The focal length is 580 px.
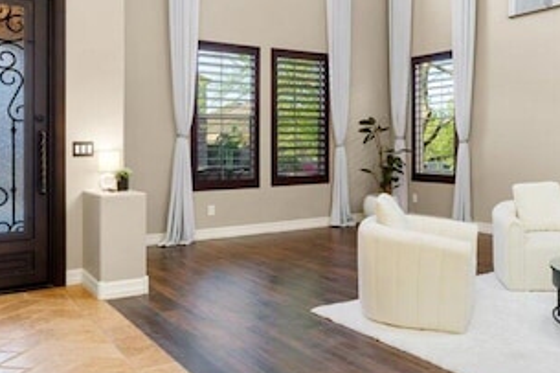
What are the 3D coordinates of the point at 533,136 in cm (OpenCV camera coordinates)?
(308, -60, 670)

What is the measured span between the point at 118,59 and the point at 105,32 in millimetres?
253

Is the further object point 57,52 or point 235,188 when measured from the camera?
point 235,188

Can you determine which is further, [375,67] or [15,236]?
[375,67]

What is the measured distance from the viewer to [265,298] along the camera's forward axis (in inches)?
182

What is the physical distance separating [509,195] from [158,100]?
4468mm

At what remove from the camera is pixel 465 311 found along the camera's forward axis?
3495 mm

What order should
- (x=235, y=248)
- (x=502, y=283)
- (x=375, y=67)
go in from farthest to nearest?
(x=375, y=67) → (x=235, y=248) → (x=502, y=283)

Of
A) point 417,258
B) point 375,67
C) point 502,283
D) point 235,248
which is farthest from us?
point 375,67

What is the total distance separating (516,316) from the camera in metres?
3.76

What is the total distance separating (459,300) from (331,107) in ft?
17.0

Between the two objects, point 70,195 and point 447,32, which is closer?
point 70,195

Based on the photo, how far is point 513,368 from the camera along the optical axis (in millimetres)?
2932

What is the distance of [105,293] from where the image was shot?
15.8 feet

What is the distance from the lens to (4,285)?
5.09m

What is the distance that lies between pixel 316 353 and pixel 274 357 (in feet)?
0.78

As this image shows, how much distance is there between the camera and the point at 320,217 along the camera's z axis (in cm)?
838

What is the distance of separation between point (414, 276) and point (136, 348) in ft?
5.65

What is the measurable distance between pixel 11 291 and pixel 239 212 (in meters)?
3.16

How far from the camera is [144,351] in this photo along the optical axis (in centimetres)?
360

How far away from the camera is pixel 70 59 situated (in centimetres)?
519

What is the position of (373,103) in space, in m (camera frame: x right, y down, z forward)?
(1.45, -1.26, 8.73)

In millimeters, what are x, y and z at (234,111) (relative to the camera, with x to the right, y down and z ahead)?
(-560, -984, 7710)
